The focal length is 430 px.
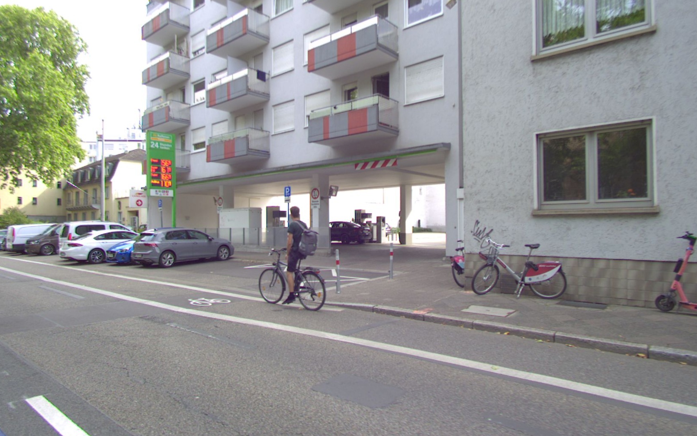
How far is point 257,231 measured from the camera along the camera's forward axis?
21522 mm

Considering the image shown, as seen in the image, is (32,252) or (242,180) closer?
(242,180)

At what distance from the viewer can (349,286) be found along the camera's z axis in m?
10.5

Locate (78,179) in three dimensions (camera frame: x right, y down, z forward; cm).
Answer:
(-4155, -567, 6336)

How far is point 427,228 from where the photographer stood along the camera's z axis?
61.4 metres

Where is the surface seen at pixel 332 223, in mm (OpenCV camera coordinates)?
(-787, 276, 20089)

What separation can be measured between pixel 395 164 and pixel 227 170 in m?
11.0

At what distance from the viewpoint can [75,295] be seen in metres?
9.33

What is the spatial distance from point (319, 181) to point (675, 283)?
15275 mm

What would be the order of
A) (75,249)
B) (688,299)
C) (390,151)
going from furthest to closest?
(75,249), (390,151), (688,299)

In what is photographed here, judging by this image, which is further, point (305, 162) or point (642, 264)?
point (305, 162)

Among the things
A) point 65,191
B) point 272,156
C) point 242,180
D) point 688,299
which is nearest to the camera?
point 688,299

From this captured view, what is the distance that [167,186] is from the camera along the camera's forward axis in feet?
72.5

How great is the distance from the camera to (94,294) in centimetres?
957

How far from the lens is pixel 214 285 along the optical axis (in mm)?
11059

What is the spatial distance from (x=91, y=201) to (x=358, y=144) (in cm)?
5621

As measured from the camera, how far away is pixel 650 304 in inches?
283

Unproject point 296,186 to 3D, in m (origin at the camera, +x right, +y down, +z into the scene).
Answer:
(-3.19, -1.88, 26.03)

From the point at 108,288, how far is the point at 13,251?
2078 cm

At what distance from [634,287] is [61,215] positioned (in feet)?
254

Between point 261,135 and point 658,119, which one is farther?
point 261,135

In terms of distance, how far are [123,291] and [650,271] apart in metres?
10.7

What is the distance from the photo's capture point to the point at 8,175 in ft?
198
